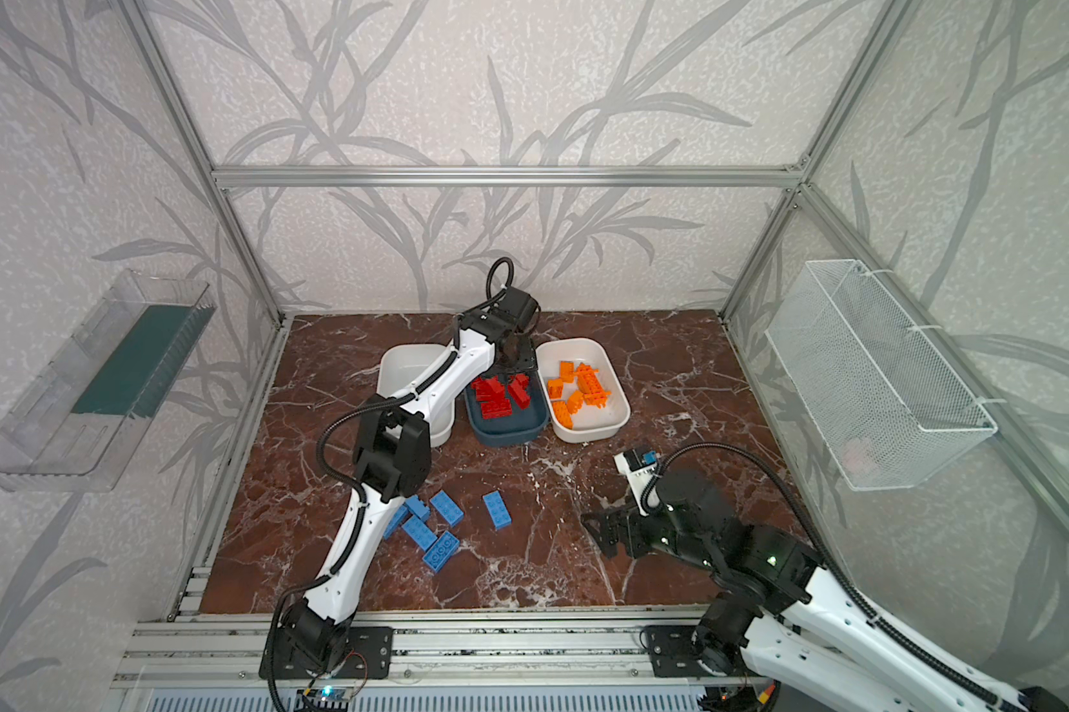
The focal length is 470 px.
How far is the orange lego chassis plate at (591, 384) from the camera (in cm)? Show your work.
Edge pixels: (579, 362), (603, 407)
Real size ~ 11.2 cm
Apparent size = sqrt((603 - 579)**2 + (407 - 362)**2) = 51 px
Depth = focal length * real size / apparent size = 470 * 11.2 / 51 = 103.2 cm
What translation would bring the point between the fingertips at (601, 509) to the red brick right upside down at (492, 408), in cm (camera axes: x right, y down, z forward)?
-16.8, -13.1, 26.3
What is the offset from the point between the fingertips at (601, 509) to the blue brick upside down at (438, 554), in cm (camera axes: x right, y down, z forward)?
-26.7, 10.4, 7.7
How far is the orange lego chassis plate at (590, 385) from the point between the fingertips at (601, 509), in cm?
33.4
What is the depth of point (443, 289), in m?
1.219
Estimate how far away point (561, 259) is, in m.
1.153
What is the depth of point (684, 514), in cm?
56.1
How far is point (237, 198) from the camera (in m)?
1.007
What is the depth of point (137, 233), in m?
0.791
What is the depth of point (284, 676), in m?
0.726
